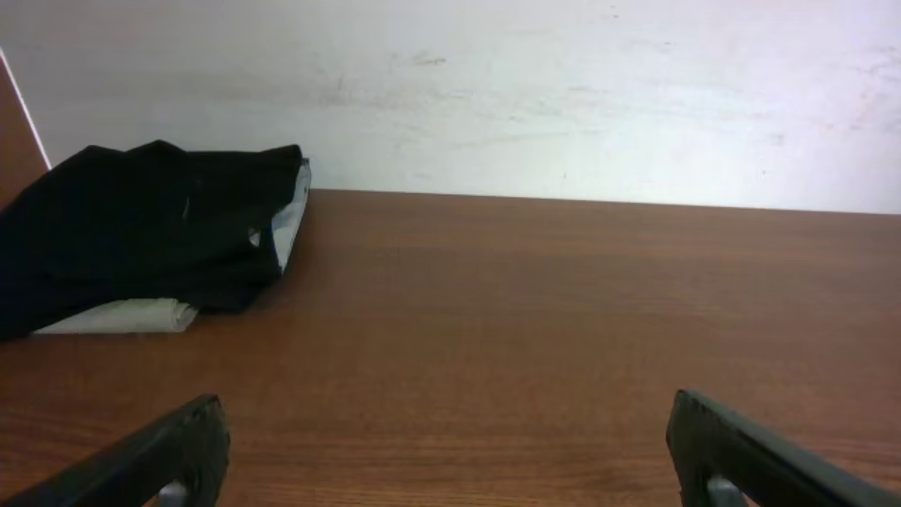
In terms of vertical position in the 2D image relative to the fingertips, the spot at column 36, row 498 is further down.
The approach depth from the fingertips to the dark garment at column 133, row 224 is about 31.2 cm.
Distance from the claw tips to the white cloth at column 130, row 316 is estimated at 36.4 cm.
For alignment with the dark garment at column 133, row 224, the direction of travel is left.
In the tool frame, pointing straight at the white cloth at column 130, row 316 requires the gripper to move down.
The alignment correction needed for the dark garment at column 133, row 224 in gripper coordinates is 29.2 cm to the left and 8.5 cm down.
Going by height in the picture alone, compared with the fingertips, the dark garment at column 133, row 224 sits higher.
